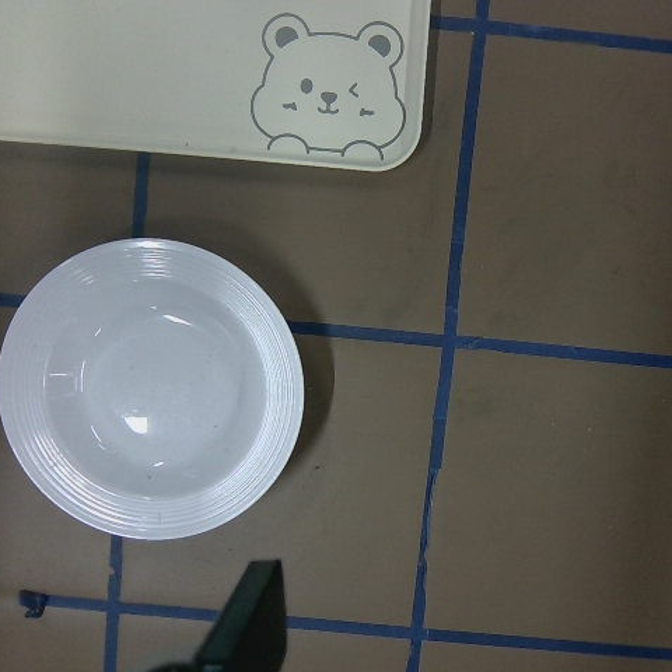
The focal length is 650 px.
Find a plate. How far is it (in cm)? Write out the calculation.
Pixel: (151, 371)
Opposite edges: (150, 240), (150, 538)
Size in the image = 538 - 240 = 298 px
Actual size: about 22.3 cm
Depth = focal length * actual size / size in the image = 650 * 22.3 / 298 = 48.6 cm
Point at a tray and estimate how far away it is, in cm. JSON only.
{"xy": [312, 83], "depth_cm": 48.9}
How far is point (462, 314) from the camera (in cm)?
50.9
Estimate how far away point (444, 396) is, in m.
0.52
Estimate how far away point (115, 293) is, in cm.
48.1
